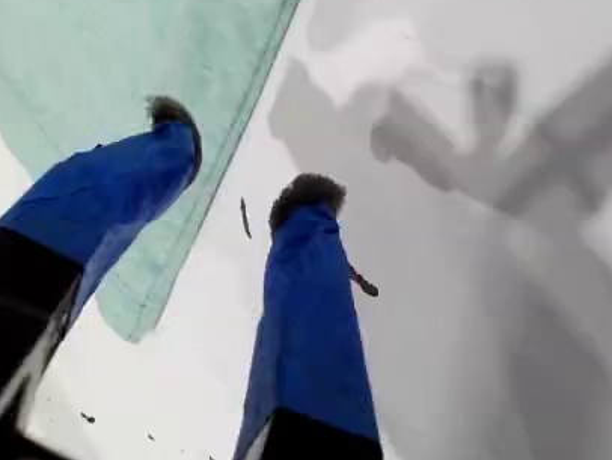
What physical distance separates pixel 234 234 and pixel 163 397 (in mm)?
78

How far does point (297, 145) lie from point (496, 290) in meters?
0.07

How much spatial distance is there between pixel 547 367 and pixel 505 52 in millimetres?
67

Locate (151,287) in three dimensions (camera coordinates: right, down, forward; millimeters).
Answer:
(-54, 20, 257)

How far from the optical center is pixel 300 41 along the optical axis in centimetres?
19.6

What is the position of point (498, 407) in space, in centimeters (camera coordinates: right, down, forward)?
(4.4, 4.1, 17.1)

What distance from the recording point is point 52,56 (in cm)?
28.0

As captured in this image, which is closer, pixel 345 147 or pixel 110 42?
pixel 345 147

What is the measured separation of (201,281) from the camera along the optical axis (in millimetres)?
240

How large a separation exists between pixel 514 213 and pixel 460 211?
0.01 meters

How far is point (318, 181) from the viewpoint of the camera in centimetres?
19.9

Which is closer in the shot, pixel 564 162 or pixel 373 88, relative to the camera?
pixel 564 162

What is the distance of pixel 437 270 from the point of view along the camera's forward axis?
0.582ft

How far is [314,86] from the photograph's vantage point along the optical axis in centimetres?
19.5

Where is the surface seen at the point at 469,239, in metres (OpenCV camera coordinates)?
(0.037, 0.002, 0.170)

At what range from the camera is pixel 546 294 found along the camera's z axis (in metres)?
0.16

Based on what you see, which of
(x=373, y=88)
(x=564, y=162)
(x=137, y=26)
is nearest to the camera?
(x=564, y=162)

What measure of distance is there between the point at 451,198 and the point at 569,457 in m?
0.06

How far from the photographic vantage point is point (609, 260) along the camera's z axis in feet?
0.49

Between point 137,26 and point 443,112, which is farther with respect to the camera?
point 137,26

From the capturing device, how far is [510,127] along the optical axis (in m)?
0.16

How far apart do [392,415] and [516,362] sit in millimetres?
40

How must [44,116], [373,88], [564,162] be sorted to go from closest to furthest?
[564,162] < [373,88] < [44,116]
